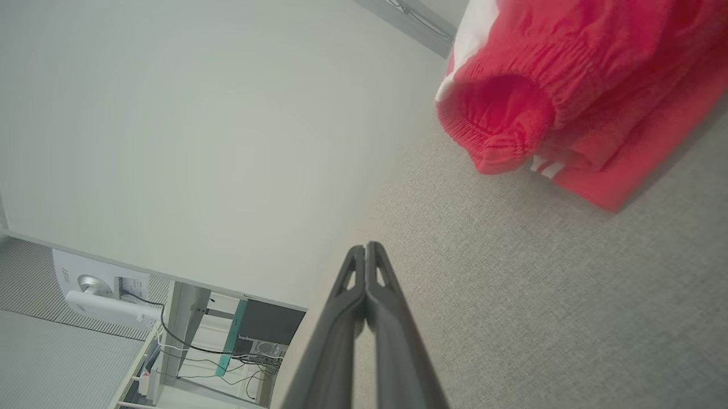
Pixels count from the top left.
Is pixel x=194, y=51 or pixel x=403, y=266 the nearer one?
pixel x=403, y=266
closer one? pixel x=516, y=303 / pixel x=647, y=55
pixel x=647, y=55
Could you check which is nearer to the camera, pixel x=627, y=249 or pixel x=168, y=36?
pixel x=627, y=249
Estimate depth: pixel x=311, y=209. I need it in m.
0.845
